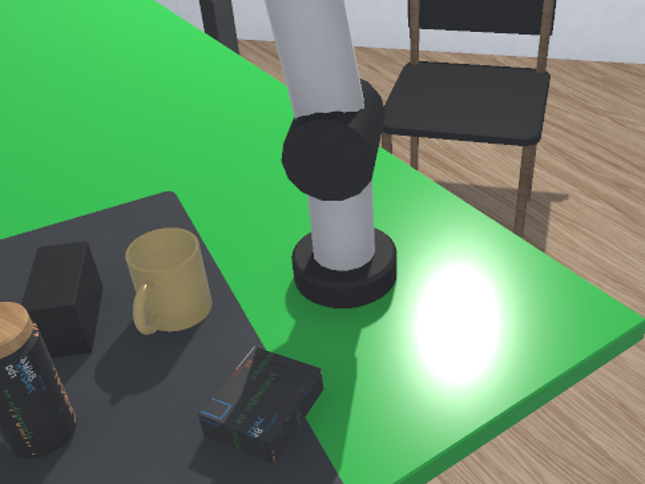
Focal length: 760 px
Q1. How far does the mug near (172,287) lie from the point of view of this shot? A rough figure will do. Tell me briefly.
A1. The depth is 74 centimetres.

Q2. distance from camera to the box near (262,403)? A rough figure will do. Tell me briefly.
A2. The camera is 65 centimetres from the box near (262,403).

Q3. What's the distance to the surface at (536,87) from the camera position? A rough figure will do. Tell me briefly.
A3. Maybe 216 centimetres.

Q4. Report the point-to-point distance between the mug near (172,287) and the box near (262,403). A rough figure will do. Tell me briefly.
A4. Just about 16 centimetres.

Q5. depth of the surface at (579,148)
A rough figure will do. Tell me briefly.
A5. Roughly 275 centimetres.

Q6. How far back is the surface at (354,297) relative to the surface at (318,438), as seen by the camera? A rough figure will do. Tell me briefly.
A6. About 12 centimetres further away.

